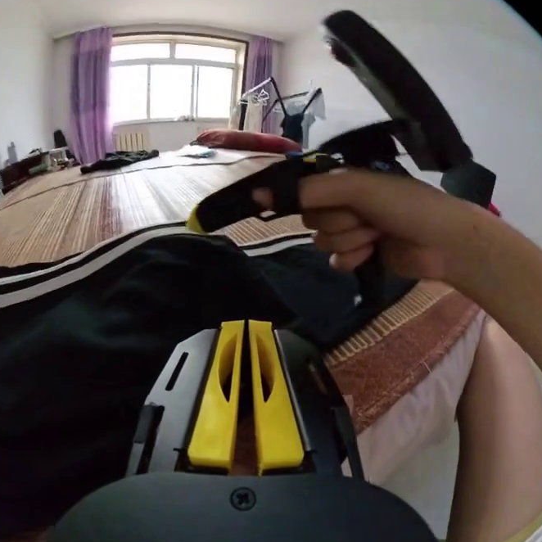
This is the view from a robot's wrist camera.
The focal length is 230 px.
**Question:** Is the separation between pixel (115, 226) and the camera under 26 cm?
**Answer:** no

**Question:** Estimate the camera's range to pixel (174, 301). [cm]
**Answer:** 23.2 cm

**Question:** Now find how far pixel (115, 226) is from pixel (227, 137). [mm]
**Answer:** 1742 mm

